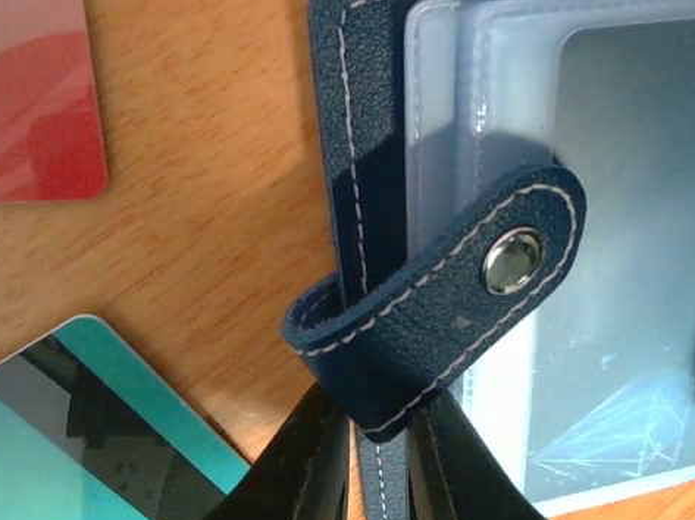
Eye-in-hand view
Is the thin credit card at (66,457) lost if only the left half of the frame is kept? no
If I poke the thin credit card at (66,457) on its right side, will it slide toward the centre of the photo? no
